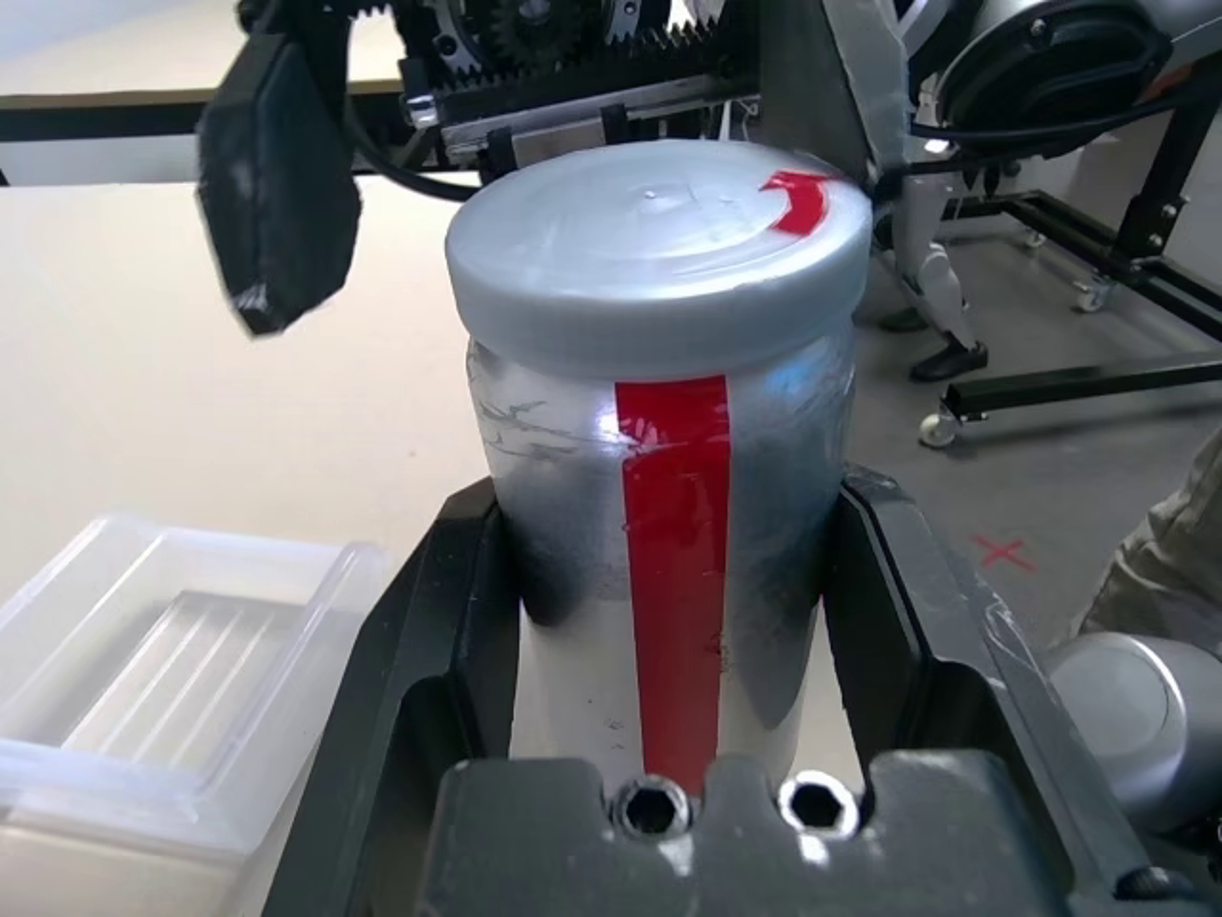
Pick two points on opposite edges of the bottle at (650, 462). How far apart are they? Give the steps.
Physical size: about 4.6 cm
Endpoints: (486, 452), (841, 475)
Apparent size = sqrt((841 - 486)^2 + (475 - 452)^2) = 356 px
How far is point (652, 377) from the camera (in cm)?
7.8
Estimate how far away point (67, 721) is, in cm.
24.1
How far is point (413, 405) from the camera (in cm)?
39.4
